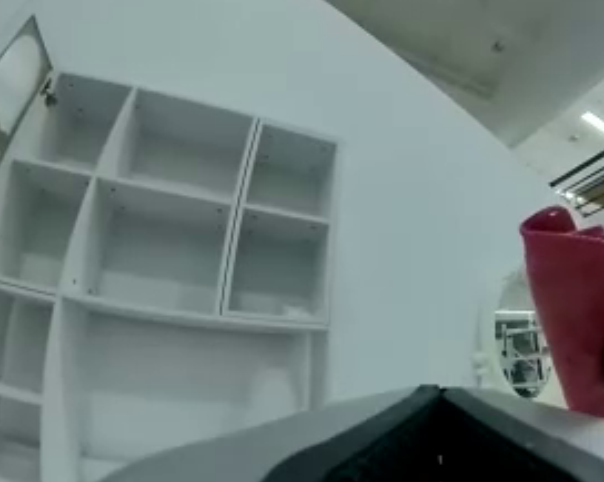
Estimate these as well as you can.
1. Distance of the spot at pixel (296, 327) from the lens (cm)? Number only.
90
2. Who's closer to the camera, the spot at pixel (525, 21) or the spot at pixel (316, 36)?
spot at pixel (316, 36)
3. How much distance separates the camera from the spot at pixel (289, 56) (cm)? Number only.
154
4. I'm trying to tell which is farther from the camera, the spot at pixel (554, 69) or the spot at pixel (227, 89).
spot at pixel (554, 69)
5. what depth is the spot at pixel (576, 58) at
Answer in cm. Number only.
344
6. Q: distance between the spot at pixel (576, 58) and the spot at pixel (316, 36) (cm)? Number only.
460
